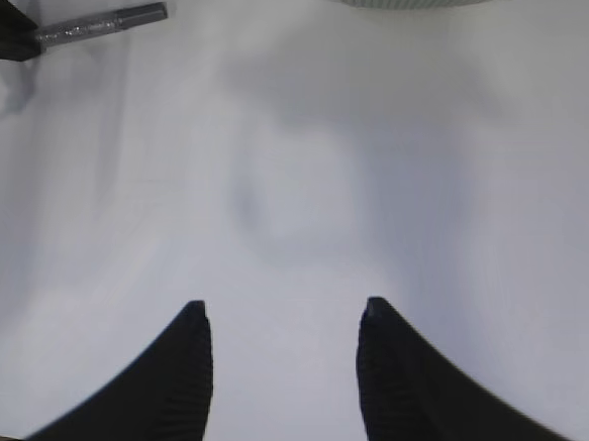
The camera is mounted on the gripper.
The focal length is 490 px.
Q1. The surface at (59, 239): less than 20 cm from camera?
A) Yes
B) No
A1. B)

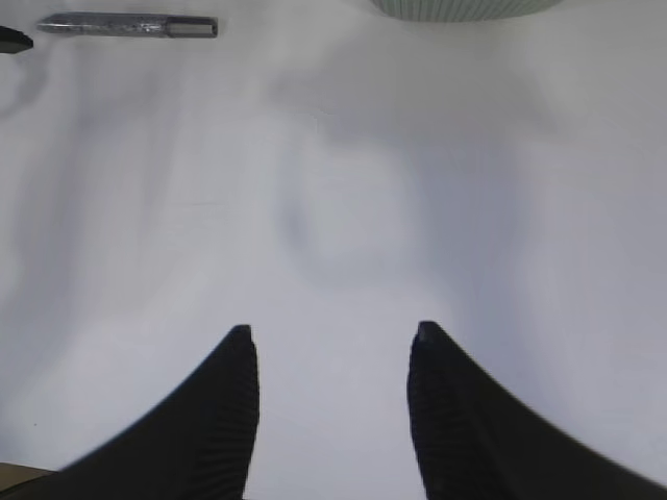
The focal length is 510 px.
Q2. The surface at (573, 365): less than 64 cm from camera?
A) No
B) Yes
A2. B)

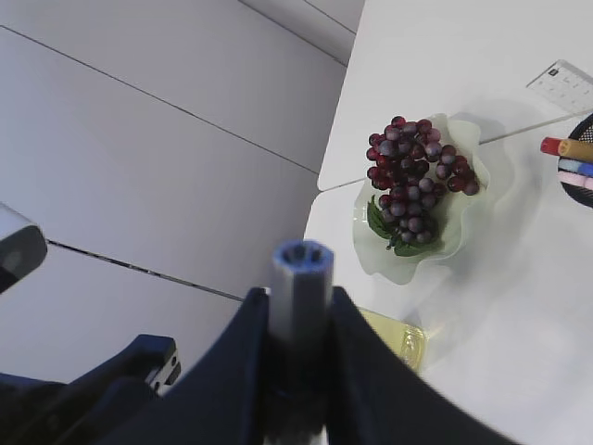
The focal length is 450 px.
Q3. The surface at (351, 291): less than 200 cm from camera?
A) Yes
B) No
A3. A)

